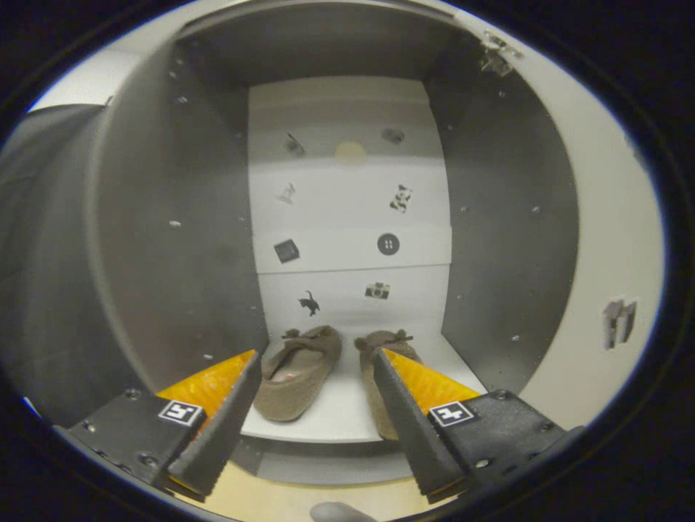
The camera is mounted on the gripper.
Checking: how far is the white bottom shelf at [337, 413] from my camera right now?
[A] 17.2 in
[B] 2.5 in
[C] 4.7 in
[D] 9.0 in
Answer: [D]
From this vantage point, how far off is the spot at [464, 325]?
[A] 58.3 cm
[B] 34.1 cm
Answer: [B]
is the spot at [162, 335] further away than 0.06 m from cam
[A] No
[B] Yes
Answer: [B]
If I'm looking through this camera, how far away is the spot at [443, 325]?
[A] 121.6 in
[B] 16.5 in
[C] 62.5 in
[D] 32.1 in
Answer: [B]
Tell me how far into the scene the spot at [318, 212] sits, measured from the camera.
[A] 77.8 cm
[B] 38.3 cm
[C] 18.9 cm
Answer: [B]
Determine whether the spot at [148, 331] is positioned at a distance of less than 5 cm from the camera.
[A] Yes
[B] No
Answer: [B]
